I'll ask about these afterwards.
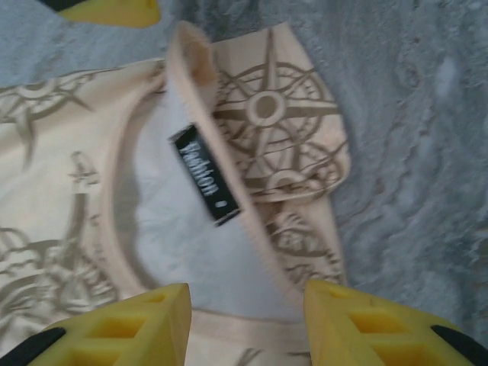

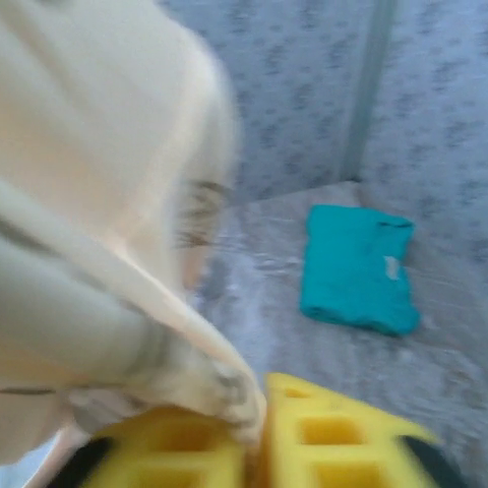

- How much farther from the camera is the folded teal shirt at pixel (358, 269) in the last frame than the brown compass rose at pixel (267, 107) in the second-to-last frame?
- 368 mm
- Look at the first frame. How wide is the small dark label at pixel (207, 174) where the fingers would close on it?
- 14 mm
